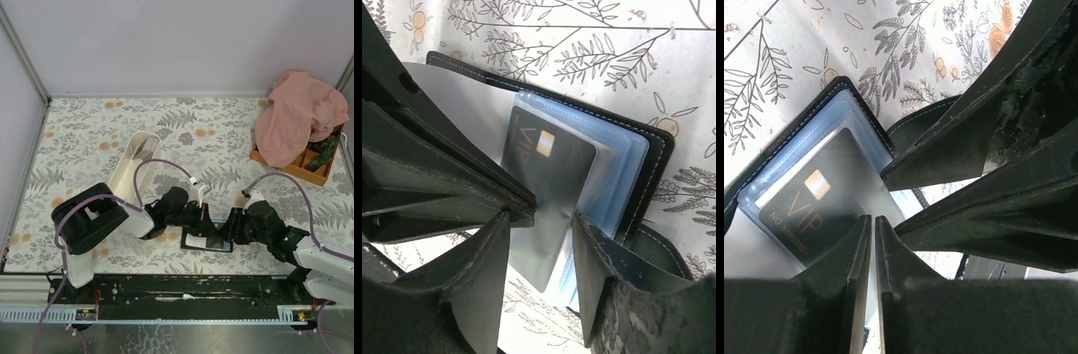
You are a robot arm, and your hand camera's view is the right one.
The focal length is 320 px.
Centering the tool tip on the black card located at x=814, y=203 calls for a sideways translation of one inch to the left.
